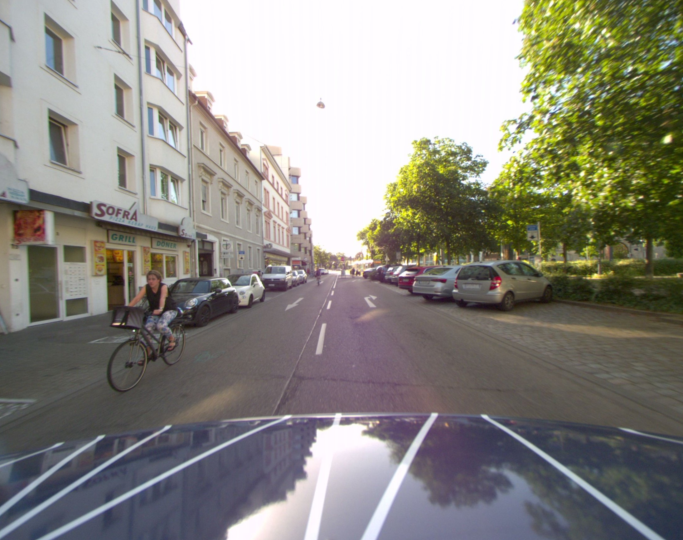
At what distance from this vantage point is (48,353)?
20.3 feet

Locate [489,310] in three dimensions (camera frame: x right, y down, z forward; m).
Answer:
(5.17, 1.44, 9.96)

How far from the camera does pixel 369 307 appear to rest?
12.2m

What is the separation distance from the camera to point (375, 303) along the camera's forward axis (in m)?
13.4

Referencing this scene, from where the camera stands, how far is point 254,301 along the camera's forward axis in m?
12.9

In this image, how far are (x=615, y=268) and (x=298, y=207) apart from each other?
55499 mm

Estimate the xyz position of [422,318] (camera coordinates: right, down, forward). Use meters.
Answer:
(2.64, 1.58, 9.29)

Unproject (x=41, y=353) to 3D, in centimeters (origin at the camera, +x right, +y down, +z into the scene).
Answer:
(-659, 184, 617)

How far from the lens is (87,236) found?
31.3 feet

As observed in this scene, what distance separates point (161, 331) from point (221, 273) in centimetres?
1647

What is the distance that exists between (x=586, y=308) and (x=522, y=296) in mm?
2153

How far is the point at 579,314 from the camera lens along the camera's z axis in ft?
28.6

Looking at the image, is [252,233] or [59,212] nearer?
[59,212]

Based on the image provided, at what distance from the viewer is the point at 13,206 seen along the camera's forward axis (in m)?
6.36

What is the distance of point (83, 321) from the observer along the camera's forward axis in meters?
9.30

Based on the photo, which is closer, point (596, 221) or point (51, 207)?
point (51, 207)

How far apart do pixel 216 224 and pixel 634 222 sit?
2047cm

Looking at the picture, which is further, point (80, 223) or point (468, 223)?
point (468, 223)

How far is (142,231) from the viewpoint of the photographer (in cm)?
1054

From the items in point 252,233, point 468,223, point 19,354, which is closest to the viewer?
point 19,354

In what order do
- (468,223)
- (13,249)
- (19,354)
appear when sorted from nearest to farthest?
(19,354), (13,249), (468,223)

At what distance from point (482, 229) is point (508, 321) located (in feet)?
43.2

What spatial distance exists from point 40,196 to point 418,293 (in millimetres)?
12477
